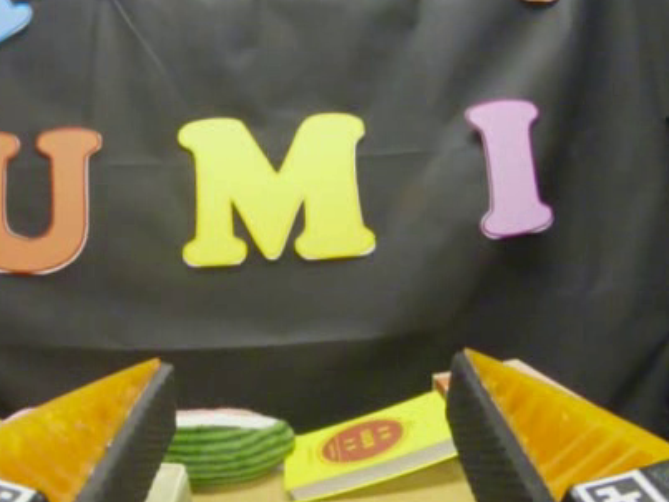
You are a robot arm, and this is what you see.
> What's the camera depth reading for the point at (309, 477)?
about 27.8 inches
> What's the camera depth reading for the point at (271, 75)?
about 37.0 inches
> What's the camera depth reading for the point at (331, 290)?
about 38.5 inches
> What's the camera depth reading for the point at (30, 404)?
about 35.3 inches
